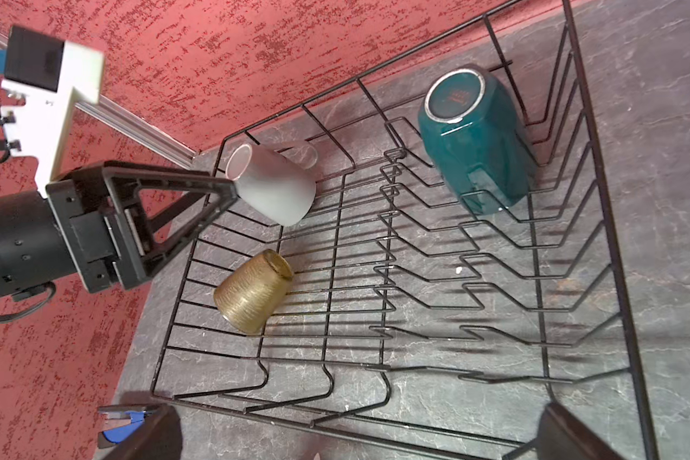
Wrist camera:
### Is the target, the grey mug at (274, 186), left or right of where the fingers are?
Left.

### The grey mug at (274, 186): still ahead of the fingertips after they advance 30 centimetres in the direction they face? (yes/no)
Yes.

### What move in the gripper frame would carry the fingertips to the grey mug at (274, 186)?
9.6 centimetres left, 8.8 centimetres down, 37.5 centimetres forward.

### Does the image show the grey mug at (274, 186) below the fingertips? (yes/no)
No.

